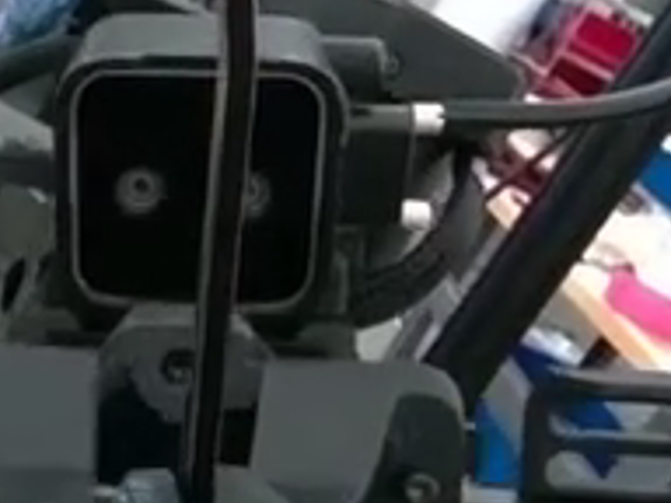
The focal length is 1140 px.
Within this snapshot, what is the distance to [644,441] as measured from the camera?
0.202 meters

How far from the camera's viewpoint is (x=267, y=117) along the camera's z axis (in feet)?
0.653

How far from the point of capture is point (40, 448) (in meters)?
0.162

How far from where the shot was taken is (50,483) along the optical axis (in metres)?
0.157

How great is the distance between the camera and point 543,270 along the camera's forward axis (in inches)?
25.55

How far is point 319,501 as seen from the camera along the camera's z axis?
0.165 m

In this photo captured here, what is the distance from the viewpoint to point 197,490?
0.099m

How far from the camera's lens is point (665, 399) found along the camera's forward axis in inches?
7.57

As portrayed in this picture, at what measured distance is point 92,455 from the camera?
0.164 metres
